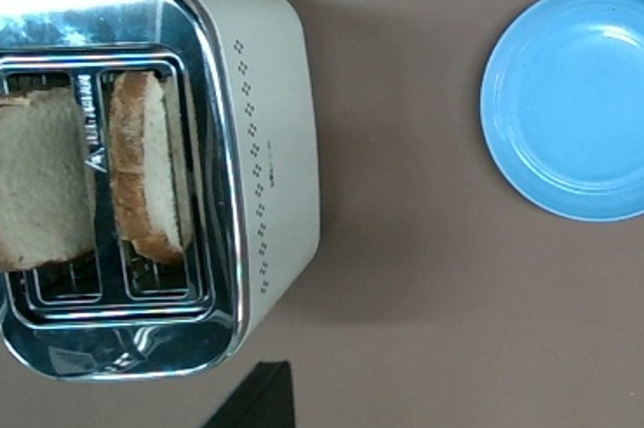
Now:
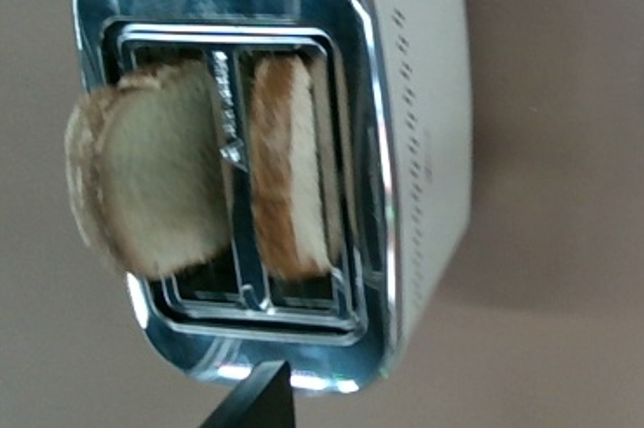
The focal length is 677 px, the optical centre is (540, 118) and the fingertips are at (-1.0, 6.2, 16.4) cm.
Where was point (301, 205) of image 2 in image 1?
[153, 188]
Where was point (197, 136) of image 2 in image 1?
[62, 150]
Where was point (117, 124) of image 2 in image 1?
out of view
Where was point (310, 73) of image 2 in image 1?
[162, 88]
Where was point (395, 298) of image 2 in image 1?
[241, 278]
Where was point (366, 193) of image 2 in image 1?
[213, 188]
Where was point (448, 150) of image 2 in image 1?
[292, 165]
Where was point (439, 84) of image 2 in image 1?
[281, 107]
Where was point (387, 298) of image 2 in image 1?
[233, 278]
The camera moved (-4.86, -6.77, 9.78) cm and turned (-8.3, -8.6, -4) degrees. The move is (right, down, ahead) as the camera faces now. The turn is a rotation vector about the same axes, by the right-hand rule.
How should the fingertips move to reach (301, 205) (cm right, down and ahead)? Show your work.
In image 1: (153, 188)
Lens distortion: small
Corrected for the turn = (153, 188) rotated by (8.3, 8.6, 4) degrees = (278, 66)
Parallax in y = 66 - 205 = -139 px
Pixels from centre = 66 - 118 = -52 px
Depth = (focal length × move down - pixels from centre × move ahead) / parallax = (677 × (-6.77) - (-52) × 9.78) / (-139) = (-4583.29 - (-508.56)) / (-139) = -4074.73 / (-139) = 29.3 cm
Right of the camera = (x - centre x) × depth / focal length = (301 - 540) × 29.3 / 677 = -10.3 cm
Down from the camera = (y - centre y) × depth / focal length = (205 - 118) × 29.3 / 677 = 3.8 cm
From the fingertips = (right, down, depth) - fingertips = (-10.3, 3.8, 29.3) - (-1.0, 6.2, 16.4) = (-9.3, -2.4, 12.9) cm
Between the fingers? no
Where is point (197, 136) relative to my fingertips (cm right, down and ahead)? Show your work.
In image 1: (62, 150)
Lens distortion: small
Corrected for the turn = (62, 150) rotated by (8.3, 8.6, 4) degrees = (200, 26)
Parallax in y = 26 - 136 = -110 px
Pixels from centre = 26 - 118 = -92 px
Depth = (focal length × move down - pixels from centre × move ahead) / parallax = (677 × (-6.77) - (-92) × 9.78) / (-110) = (-4583.29 - (-899.76)) / (-110) = -3683.53 / (-110) = 33.5 cm
Right of the camera = (x - centre x) × depth / focal length = (197 - 540) × 33.5 / 677 = -17.0 cm
Down from the camera = (y - centre y) × depth / focal length = (136 - 118) × 33.5 / 677 = 0.9 cm
From the fingertips = (right, down, depth) - fingertips = (-17.0, 0.9, 33.5) - (-1.0, 6.2, 16.4) = (-16.0, -5.3, 17.1) cm
Between the fingers? no
